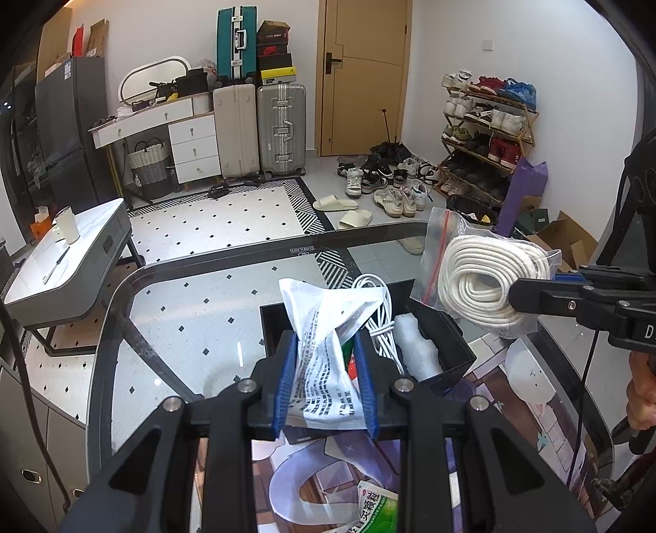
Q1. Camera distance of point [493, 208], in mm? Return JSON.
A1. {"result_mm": 1308}

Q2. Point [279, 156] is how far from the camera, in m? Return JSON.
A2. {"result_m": 1.672}

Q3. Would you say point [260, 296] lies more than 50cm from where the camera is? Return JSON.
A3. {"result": true}

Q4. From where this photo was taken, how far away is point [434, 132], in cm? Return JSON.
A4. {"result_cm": 186.7}

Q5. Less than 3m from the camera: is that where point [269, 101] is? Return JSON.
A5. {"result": true}

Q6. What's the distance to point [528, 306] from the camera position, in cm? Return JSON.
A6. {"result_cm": 10.4}

